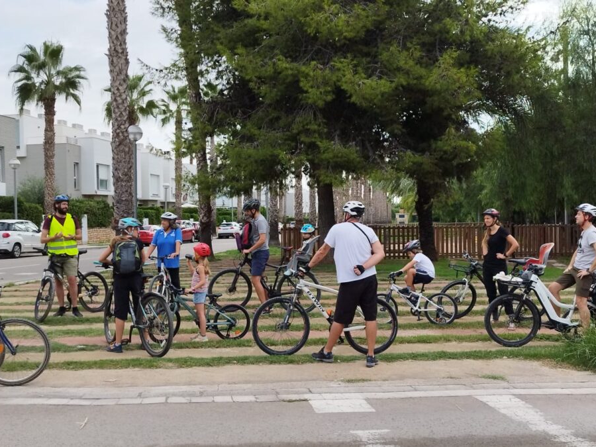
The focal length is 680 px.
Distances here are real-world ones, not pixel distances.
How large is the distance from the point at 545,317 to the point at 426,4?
1047 centimetres

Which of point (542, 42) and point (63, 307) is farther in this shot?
point (542, 42)

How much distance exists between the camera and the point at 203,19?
65.4 feet

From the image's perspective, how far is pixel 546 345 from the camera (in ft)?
28.9

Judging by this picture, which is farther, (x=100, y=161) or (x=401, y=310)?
(x=100, y=161)

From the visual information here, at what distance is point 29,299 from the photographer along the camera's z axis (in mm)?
13310

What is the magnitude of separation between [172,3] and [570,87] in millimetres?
13485

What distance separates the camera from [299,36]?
17.8 m

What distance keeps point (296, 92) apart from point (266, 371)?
11.7 m

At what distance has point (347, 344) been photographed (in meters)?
8.96

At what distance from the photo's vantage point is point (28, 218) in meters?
39.8

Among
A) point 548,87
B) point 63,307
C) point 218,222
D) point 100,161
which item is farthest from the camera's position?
point 218,222

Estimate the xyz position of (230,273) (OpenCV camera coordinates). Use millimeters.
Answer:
(-1198, 897, 12204)

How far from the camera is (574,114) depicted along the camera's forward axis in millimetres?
22710

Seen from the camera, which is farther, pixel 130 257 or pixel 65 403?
pixel 130 257

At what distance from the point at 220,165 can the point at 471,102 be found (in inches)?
289

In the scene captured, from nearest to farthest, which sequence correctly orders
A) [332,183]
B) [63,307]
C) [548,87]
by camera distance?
[63,307], [332,183], [548,87]

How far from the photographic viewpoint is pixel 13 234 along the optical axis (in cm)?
2939

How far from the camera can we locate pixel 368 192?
40308 mm

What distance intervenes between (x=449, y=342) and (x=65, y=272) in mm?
5857

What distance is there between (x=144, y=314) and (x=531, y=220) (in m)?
31.5

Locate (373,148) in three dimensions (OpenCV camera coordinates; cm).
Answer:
(207, -206, 1883)

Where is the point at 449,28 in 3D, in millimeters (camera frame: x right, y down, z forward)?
(3902, -5020, 17652)
